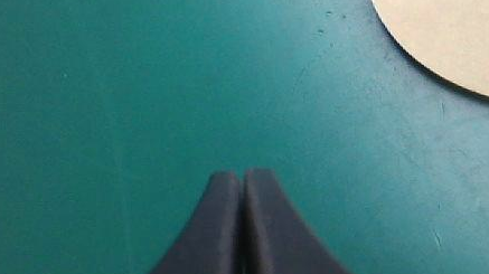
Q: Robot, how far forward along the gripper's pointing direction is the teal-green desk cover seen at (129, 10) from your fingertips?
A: Something like 31.9 centimetres.
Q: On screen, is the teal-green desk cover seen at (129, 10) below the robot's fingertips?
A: No.
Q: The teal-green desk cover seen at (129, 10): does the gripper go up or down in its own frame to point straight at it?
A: It's down.
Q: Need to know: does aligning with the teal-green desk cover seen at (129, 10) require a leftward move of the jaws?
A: yes
